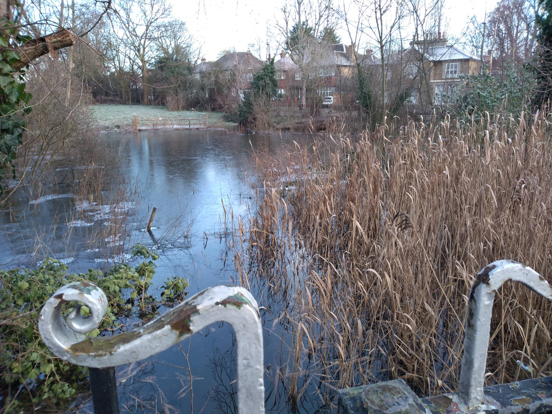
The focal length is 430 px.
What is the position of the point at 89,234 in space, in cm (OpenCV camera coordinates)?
(-250, 37, 573)

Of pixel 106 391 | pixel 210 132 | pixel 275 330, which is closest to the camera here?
pixel 106 391

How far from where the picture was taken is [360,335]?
2.59 metres

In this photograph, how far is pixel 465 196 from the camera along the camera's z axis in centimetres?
353

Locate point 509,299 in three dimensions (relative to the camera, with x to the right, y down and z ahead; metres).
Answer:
(1.35, 0.54, 2.47)

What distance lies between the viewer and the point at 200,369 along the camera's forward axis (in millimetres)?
3033

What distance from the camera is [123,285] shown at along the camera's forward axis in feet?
11.5

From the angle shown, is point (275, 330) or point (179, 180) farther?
point (179, 180)

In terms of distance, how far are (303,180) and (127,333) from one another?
4.71 meters

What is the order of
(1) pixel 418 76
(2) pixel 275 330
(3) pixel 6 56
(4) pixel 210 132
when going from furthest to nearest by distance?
(4) pixel 210 132
(1) pixel 418 76
(2) pixel 275 330
(3) pixel 6 56

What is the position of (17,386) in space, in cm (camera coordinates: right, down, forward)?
(-159, 111, 264)

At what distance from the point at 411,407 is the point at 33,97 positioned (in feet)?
26.5

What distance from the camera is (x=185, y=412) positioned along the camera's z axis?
262 centimetres

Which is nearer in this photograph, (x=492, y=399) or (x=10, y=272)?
(x=492, y=399)

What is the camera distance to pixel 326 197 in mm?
4176

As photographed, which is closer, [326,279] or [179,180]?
[326,279]

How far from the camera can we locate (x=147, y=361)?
3.07 m

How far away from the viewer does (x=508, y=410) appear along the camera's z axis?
1.15 m

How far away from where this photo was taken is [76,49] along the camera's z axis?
9.44 metres

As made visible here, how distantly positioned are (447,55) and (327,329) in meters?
31.6

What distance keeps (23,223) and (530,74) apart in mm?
9248

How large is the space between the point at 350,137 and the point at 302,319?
5.01 meters

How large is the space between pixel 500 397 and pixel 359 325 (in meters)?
1.37
